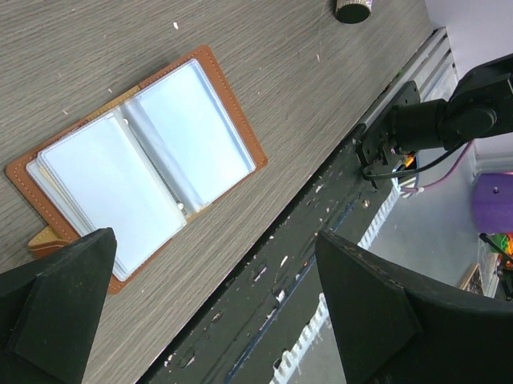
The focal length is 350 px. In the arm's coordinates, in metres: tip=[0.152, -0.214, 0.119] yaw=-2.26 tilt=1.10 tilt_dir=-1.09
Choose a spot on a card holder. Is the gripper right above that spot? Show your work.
Card holder: at (28, 170)
Spot straight below the gripper: (122, 231)
Error right in the picture ≈ -0.056 m
Error up in the picture ≈ 0.035 m
Picture right, in the arm's axes = (cos(yaw), sin(yaw)) = (cos(-2.26), sin(-2.26)) = (-0.636, -0.772)
Picture up, in the arm's axes = (-sin(yaw), cos(yaw)) = (0.772, -0.636)
Move = error right × picture right + error up × picture up = -0.056 × (-0.636, -0.772) + 0.035 × (0.772, -0.636) = (0.063, 0.021) m
New position = tip + move = (0.152, -0.214) + (0.063, 0.021) = (0.215, -0.193) m
Length of the move = √(0.063² + 0.021²) = 0.066 m
Lined up (within 0.02 m)? 0.066 ≥ 0.02, so no
